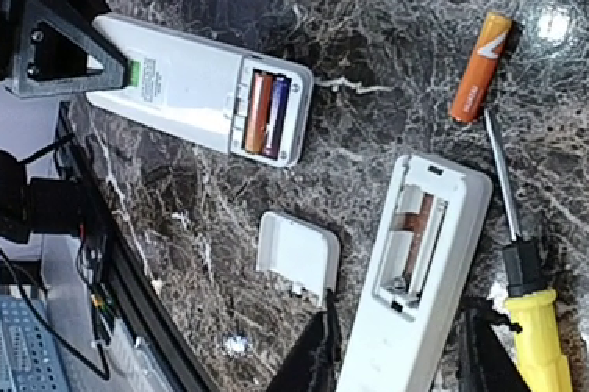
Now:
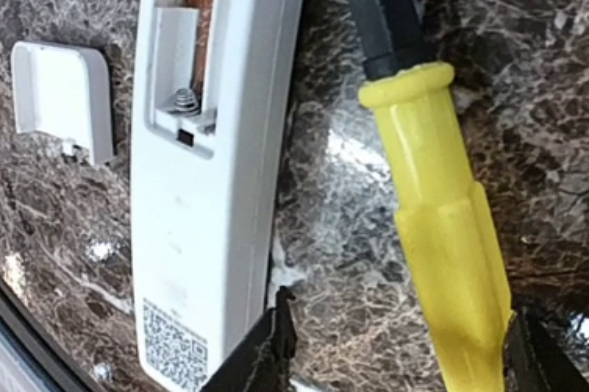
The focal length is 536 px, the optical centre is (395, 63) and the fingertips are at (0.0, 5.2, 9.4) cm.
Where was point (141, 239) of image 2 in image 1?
[352, 360]
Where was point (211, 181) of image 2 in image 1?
[409, 335]
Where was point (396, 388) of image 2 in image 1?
out of view
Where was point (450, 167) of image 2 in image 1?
[548, 347]
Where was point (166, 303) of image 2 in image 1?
out of view
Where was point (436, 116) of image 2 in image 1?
[542, 320]
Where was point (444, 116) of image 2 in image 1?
[547, 320]
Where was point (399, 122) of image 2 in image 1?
[522, 320]
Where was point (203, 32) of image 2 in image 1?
[415, 246]
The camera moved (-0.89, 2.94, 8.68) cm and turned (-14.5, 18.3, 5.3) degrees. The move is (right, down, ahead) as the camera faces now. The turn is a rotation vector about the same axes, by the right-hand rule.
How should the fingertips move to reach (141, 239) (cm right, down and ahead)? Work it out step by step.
Match in image 1: (352, 360)
Lens distortion: too large to triangulate
Estimated depth: about 12.6 cm
Right of the camera: about -6.8 cm
Down from the camera: about 4.7 cm
From the fingertips = (right, down, depth) - fingertips = (-6.8, 4.7, 12.6) - (0.0, 5.2, 9.4) = (-6.8, -0.5, 3.2) cm
Would closing now pinch that exact spot? no
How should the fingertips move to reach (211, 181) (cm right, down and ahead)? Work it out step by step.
Match in image 1: (409, 335)
Lens distortion: too large to triangulate
Estimated depth: about 11.2 cm
Right of the camera: about -4.1 cm
Down from the camera: about 2.6 cm
From the fingertips = (right, down, depth) - fingertips = (-4.1, 2.6, 11.2) - (0.0, 5.2, 9.4) = (-4.1, -2.6, 1.8) cm
Would closing now pinch that exact spot? no
